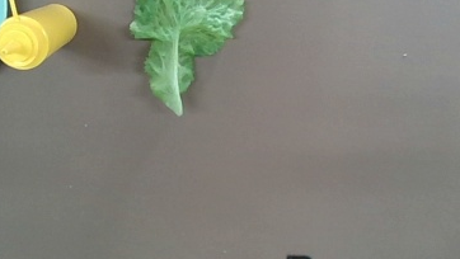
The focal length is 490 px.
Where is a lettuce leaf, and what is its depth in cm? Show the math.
Pixel: (184, 23)
Edge pixels: (136, 0), (215, 51)
Span in pixels = √((215 − 136)² + (51 − 0)²) = 94 px
Real span ≈ 10.6 cm
Depth = focal length × real span ÷ span in pixels = 490 × 10.6 ÷ 94 = 55.3 cm
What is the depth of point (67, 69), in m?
0.577
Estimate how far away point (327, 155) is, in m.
0.591
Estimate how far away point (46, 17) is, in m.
0.469
